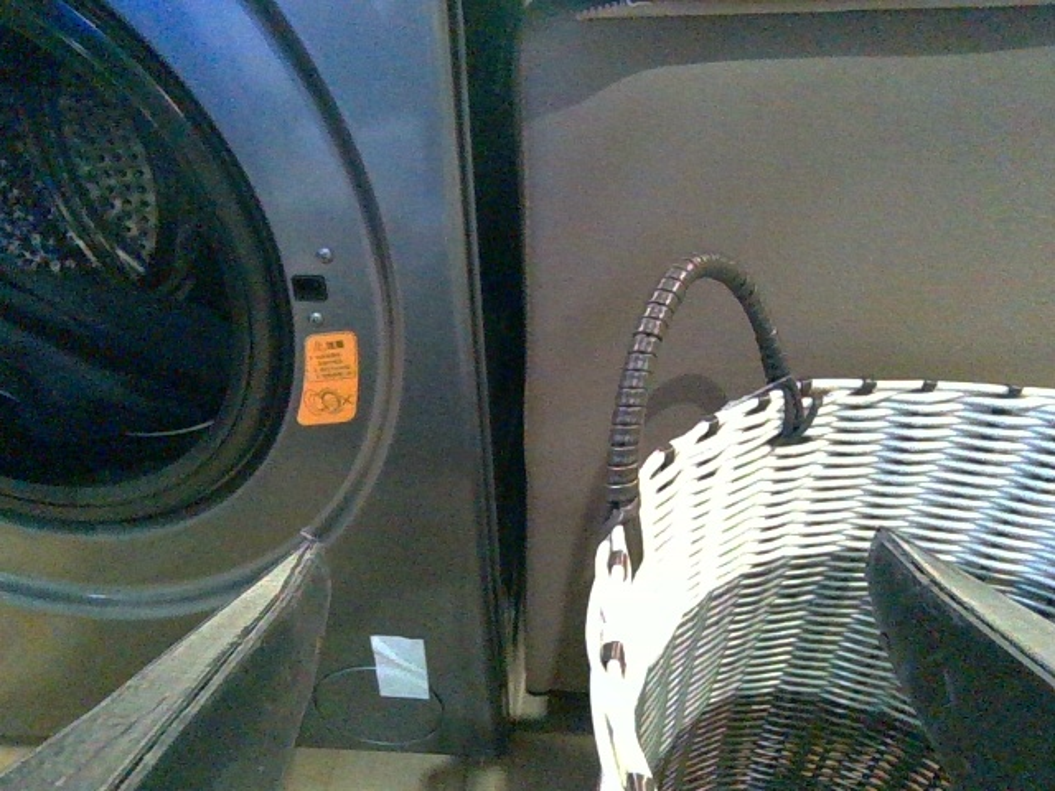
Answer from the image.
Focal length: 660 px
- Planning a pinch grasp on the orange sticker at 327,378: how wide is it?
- 3.3 centimeters.
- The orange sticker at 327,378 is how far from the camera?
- 38.0 centimeters.
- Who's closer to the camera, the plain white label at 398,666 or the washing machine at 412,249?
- The washing machine.
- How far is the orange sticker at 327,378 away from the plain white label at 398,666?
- 24.7 centimeters.
